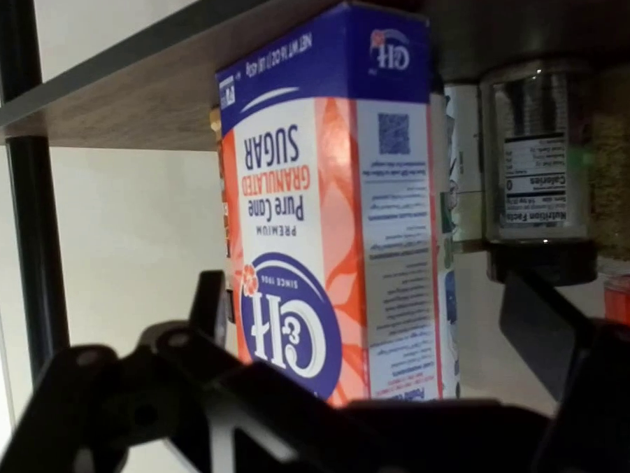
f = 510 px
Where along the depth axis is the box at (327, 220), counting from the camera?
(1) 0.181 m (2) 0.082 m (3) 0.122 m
(1) 0.181 m
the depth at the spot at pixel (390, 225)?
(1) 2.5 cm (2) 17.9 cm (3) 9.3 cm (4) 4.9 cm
(2) 17.9 cm
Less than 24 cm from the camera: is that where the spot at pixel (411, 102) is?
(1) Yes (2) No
(1) Yes
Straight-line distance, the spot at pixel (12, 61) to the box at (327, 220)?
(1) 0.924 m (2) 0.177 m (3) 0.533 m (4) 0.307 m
(4) 0.307 m
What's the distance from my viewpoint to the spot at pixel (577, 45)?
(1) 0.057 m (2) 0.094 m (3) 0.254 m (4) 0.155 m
(3) 0.254 m
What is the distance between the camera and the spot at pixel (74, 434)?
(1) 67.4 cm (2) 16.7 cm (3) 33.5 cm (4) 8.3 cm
(4) 8.3 cm
